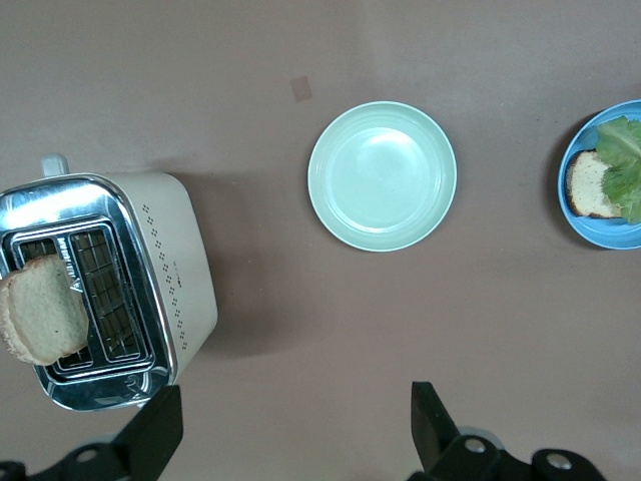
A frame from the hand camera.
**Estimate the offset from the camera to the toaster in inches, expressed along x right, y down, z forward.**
(-7.7, -0.5, 14.8)

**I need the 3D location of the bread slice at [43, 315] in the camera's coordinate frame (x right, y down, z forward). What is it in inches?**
(-10.7, 2.7, 14.8)

